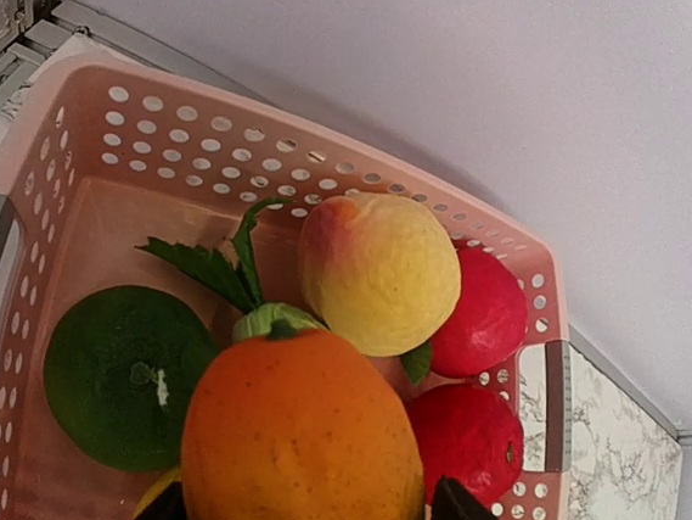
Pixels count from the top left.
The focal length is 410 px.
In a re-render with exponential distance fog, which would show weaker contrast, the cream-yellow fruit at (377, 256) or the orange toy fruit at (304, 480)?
The cream-yellow fruit.

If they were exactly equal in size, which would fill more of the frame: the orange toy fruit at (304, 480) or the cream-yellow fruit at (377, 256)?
The orange toy fruit.

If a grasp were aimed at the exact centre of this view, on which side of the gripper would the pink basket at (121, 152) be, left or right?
Left.

